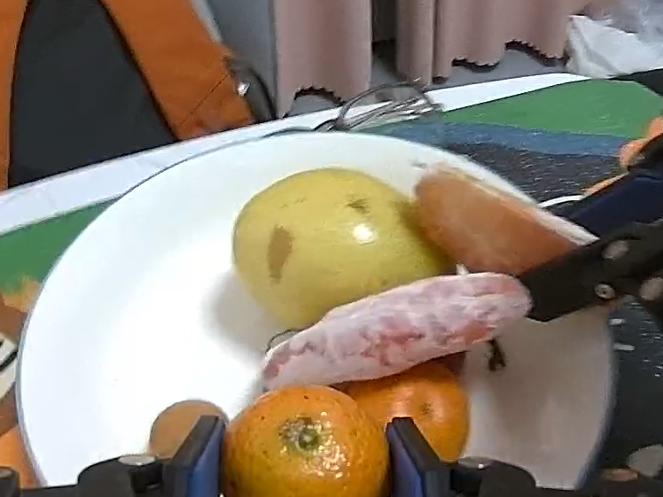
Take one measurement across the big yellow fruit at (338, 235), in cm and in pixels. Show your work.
Actual size ≈ 6.5 cm
Endpoints: (239, 273), (411, 208)
Size in the image = √((411 - 239)² + (273 - 208)²) = 184 px
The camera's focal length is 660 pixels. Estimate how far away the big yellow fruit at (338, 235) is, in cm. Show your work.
Depth = focal length × actual size / size in the image = 660 × 6.5 / 184 = 23.3 cm
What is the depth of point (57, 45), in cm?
51.9
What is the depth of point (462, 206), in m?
0.206
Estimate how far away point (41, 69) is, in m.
0.514
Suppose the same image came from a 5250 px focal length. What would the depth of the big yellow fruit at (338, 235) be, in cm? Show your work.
Depth = focal length × actual size / size in the image = 5250 × 6.5 / 184 = 185.5 cm
